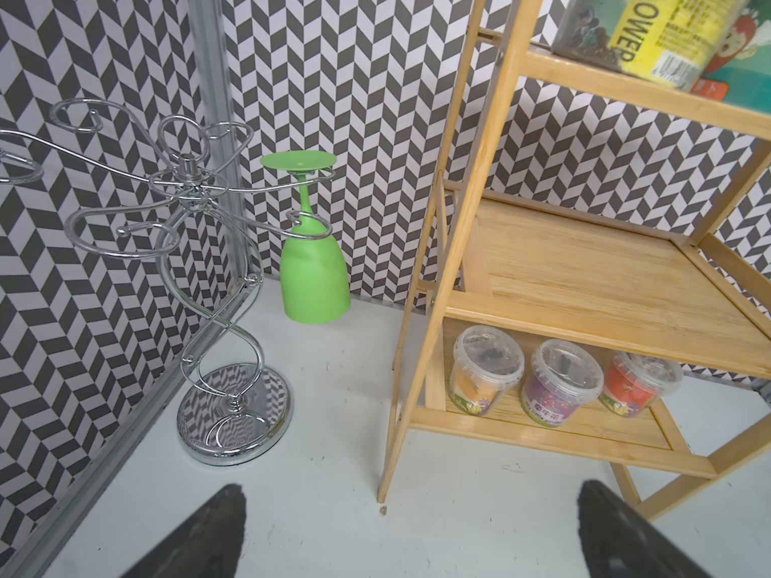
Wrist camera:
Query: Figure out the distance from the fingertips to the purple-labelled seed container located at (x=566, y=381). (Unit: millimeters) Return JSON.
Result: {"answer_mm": 291}
